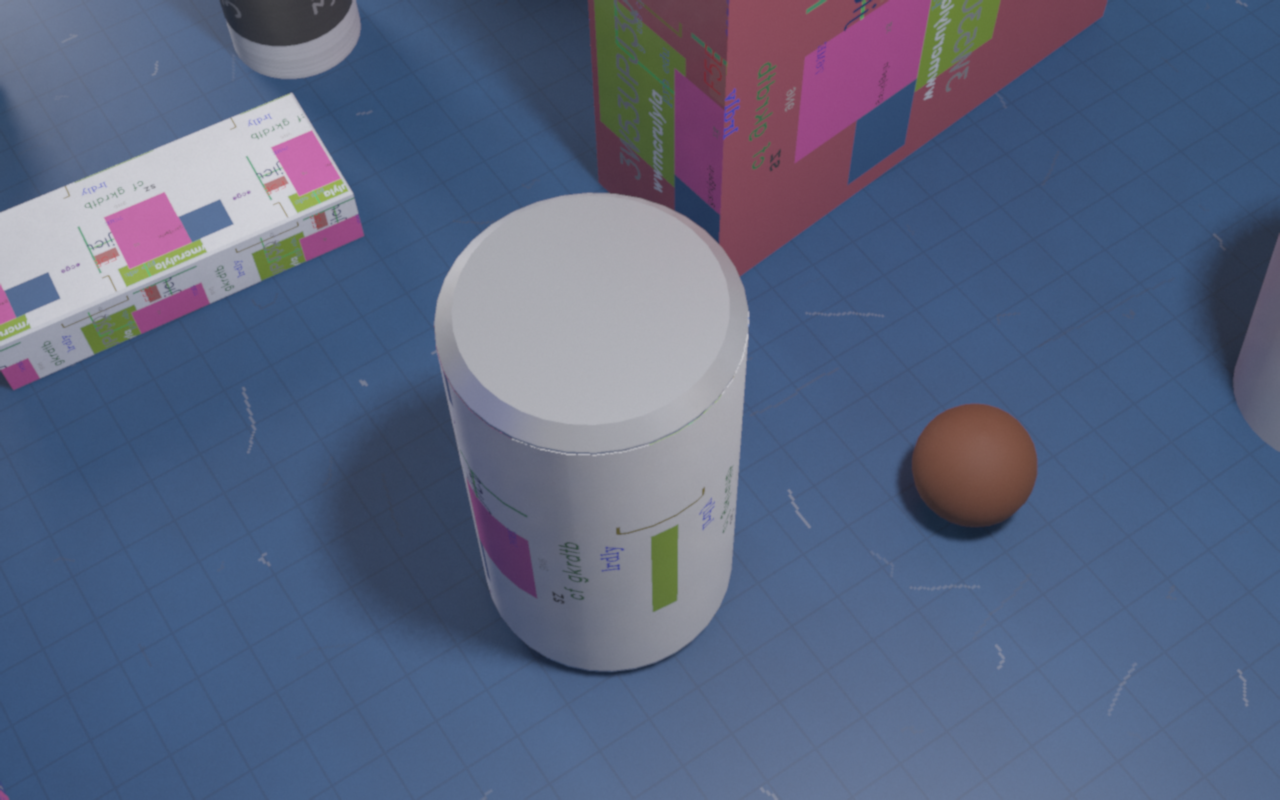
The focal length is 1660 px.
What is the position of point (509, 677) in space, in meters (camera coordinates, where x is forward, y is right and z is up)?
(0.432, -0.034, -0.072)

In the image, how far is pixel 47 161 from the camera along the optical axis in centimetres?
52.6

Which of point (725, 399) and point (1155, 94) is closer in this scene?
point (725, 399)

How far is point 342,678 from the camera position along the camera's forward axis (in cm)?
43.3

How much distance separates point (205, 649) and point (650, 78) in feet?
0.63

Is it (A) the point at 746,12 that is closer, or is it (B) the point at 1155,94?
(A) the point at 746,12

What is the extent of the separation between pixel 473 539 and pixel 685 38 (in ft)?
0.48

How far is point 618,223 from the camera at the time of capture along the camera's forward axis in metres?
0.36

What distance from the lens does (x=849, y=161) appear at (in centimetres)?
49.6

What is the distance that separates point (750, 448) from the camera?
1.533ft

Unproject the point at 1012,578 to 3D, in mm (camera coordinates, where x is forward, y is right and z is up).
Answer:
(445, 100, -48)

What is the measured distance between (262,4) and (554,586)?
23.0 centimetres

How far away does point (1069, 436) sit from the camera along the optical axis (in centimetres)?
46.8

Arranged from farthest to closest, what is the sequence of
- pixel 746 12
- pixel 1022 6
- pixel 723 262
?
pixel 1022 6, pixel 746 12, pixel 723 262

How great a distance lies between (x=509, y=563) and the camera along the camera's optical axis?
1.289 feet

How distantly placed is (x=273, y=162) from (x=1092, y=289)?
0.25 meters

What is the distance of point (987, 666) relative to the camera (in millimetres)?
432

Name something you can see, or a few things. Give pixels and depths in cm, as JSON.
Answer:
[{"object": "ball", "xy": [974, 465], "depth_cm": 42.8}]
